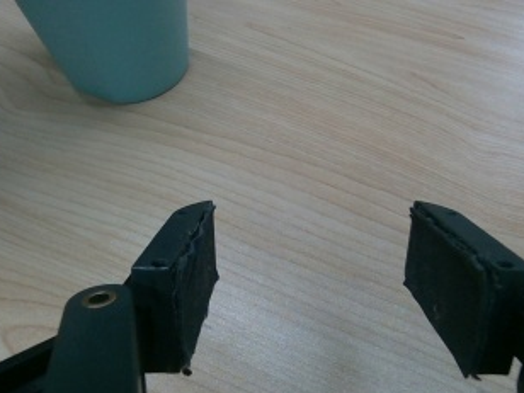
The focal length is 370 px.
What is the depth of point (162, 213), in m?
0.166
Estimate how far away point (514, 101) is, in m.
0.221
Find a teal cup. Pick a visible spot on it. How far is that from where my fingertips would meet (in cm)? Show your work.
Where the fingertips would meet: at (309, 225), depth ≈ 11.2 cm
Teal cup: at (114, 39), depth ≈ 17.1 cm
Ahead = object depth - fingertip depth = 17.1 - 11.2 = 5.9 cm
Right of the fingertips ≈ -8.6 cm
Down from the fingertips ≈ -8.3 cm
Distance = sqrt(ahead^2 + right^2 + down^2) = sqrt(5.9^2 + (-8.6)^2 + (-8.3)^2) = 13.3 cm
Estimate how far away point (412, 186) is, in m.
0.182
